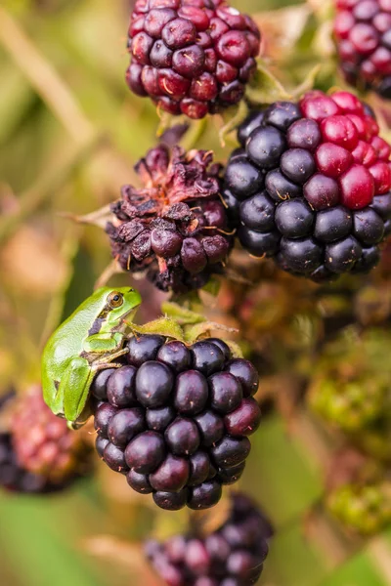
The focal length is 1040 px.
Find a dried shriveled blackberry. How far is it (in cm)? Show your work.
Location: (171, 220)
Edge pixels: (167, 290), (177, 147)
Size in pixels = sqrt((177 - 167)^2 + (290 - 147)^2) = 143 px
Physical size: about 2.0 cm
Depth = focal length * physical size / size in pixels = 1040 * 2.0 / 143 = 14.5 cm
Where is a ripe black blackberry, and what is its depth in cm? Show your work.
Location: (176, 418)
Edge pixels: (172, 340), (182, 506)
Size in pixels = sqrt((182 - 172)^2 + (506 - 340)^2) = 166 px
Physical size: about 2.1 cm
Depth = focal length * physical size / size in pixels = 1040 * 2.1 / 166 = 13.2 cm
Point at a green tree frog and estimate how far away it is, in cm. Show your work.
Location: (85, 351)
Edge pixels: (53, 411), (121, 287)
Size in pixels = sqrt((121 - 53)^2 + (411 - 287)^2) = 141 px
Physical size: about 2.0 cm
Depth = focal length * physical size / size in pixels = 1040 * 2.0 / 141 = 14.8 cm
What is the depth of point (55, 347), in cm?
14.8
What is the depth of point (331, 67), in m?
0.183
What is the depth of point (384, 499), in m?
0.184
